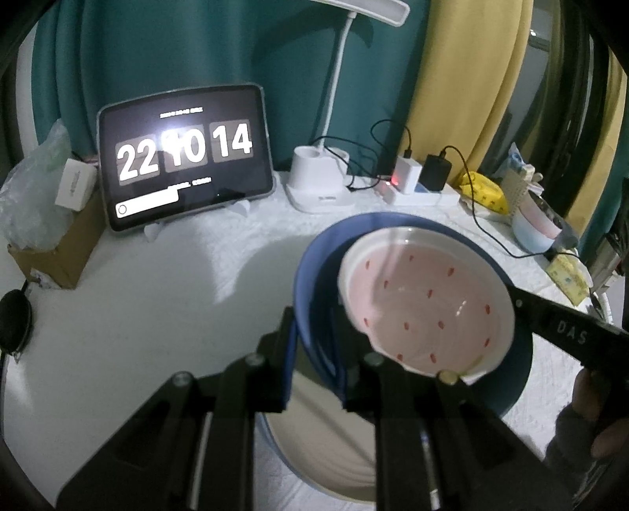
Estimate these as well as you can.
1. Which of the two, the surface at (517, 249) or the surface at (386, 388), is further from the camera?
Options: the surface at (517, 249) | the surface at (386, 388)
the surface at (517, 249)
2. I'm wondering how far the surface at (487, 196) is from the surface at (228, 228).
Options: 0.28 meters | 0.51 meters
0.51 meters
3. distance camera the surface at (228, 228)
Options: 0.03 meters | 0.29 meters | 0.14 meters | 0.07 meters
0.29 meters
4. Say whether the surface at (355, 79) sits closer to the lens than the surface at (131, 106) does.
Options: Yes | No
No
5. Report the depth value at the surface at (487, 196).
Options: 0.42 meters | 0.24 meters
0.42 meters
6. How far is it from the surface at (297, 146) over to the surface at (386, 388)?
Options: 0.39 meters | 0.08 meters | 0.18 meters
0.39 meters
